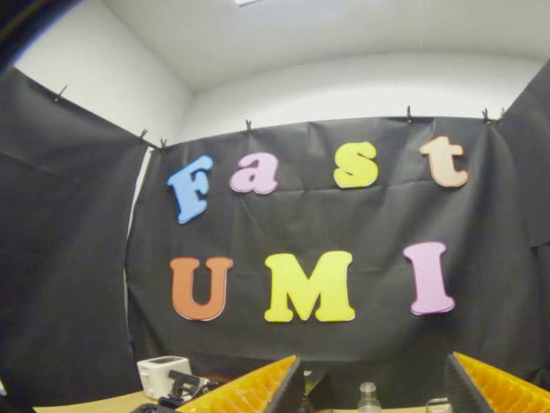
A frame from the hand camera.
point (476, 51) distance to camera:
196 centimeters
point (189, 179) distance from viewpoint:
145 centimeters
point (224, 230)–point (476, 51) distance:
303 centimeters
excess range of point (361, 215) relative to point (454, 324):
36 centimeters
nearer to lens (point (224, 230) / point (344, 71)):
Point (224, 230)
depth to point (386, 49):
225 centimeters
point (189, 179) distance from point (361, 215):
90 centimeters
